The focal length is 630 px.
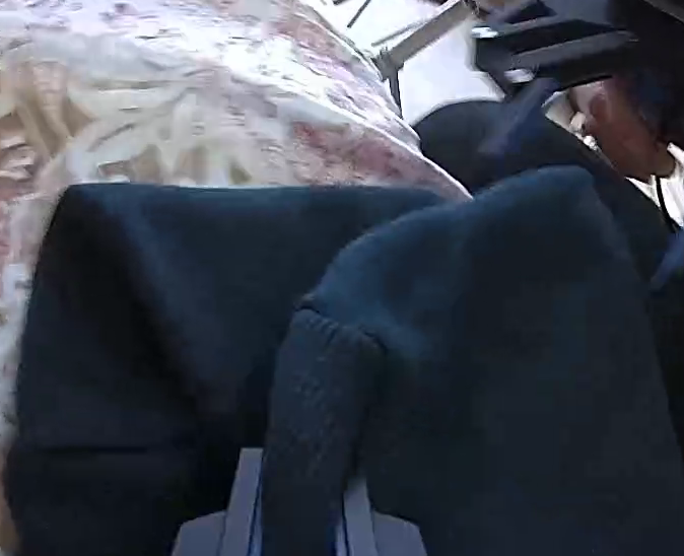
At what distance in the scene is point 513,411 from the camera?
5.96 inches

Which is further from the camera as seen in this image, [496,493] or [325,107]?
[325,107]

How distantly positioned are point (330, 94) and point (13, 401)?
7.36 inches

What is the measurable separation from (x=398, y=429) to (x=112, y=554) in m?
0.07

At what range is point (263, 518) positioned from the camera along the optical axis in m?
0.10

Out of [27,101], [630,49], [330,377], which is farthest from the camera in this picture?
[630,49]

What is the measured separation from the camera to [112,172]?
0.17 meters

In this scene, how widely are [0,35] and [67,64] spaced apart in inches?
0.98

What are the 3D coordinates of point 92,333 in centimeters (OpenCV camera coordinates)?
(-5.9, 1.2, 13.9)

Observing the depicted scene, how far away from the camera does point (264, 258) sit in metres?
0.16

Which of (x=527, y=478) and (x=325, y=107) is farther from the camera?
(x=325, y=107)

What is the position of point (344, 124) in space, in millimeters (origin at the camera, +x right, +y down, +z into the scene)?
(1, -63, 253)

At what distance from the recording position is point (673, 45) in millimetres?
212

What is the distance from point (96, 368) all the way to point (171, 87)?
4.29 inches

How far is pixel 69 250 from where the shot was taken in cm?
14.5

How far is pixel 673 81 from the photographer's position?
22.4cm

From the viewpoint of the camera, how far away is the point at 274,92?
0.778 feet

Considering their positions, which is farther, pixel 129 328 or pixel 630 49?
pixel 630 49

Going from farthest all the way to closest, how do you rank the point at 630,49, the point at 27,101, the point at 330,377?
1. the point at 630,49
2. the point at 27,101
3. the point at 330,377

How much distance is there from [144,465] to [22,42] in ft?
0.45

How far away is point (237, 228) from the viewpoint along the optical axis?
0.530ft

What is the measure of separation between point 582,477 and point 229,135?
0.15 m

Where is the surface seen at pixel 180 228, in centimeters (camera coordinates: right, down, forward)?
(-4.0, -1.3, 15.2)
